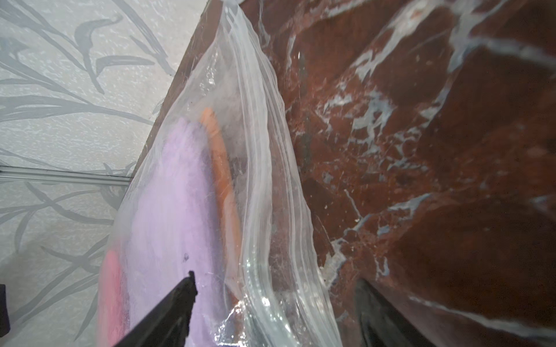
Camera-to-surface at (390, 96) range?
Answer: 11.9 cm.
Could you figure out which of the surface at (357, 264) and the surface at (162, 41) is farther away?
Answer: The surface at (162, 41).
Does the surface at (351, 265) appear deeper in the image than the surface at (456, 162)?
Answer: Yes.
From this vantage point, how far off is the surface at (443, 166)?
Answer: 9.8 cm.
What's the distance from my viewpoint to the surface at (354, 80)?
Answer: 13.6 cm.
